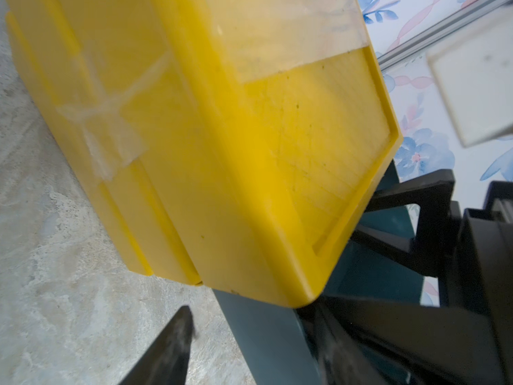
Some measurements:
Does the end effector need a leftward or rightward shift to align with the pulled-out yellow drawer located at column 205, row 86? Use a full sentence.
=> To bring the tool in line with the pulled-out yellow drawer located at column 205, row 86, nudge it left.
From the gripper's perspective, how far above or below its aim is the pulled-out yellow drawer located at column 205, row 86? Use a full sentence.
=> To line the gripper up with the pulled-out yellow drawer located at column 205, row 86 in its own frame, it must move 0.082 m up.
